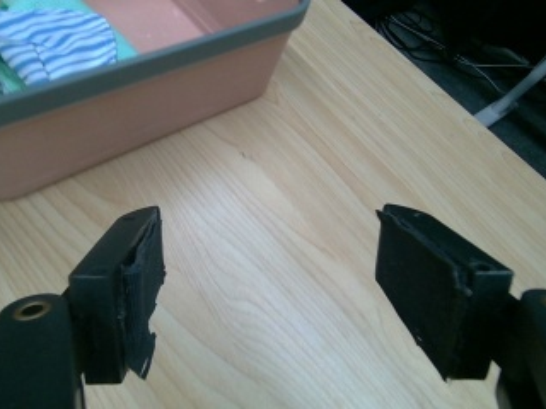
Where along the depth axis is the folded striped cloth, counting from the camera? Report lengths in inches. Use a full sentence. The estimated depth of the folded striped cloth from the camera is 9.9 inches.
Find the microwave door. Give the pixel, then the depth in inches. I can't find the microwave door in this picture.
